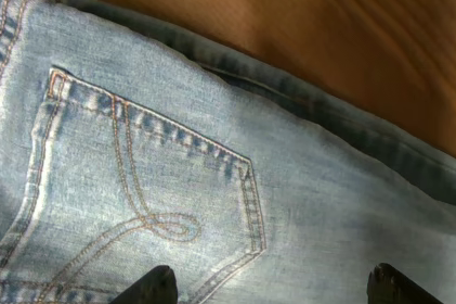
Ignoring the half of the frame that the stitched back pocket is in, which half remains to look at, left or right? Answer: Right
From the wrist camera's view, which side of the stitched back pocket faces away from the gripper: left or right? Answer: Left
